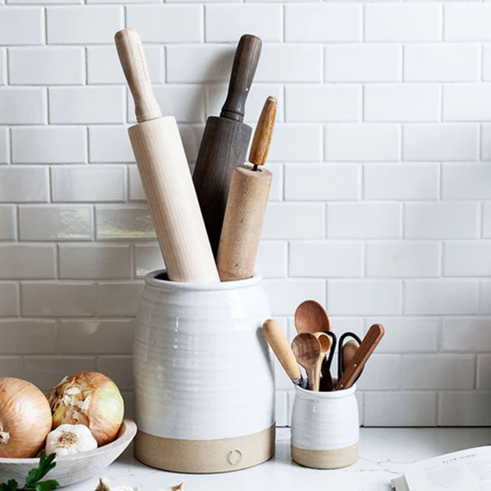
So how far away from us is the yellow onion at (89, 404) in this picture? Round it. Reply in plain English.
Answer: Maybe 5 feet.
Please tell me the depth of the tan unglazed clay base at (205, 452) as seen from the camera. Round it. Reply in plain English.
Answer: It's roughly 6 feet from the lens.
Before I pick it up, is the large white ceramic crock at (202, 376) wider than 0.8 feet?
Answer: Nope
The crock lip at (199, 285) is how far from the camera? Round it. Reply in plain English.
Answer: Somewhere near 5 feet.
Estimate how far from the lens the large white ceramic crock at (202, 376) is. Round it. Reply in plain English.
Answer: The depth is 5 feet.
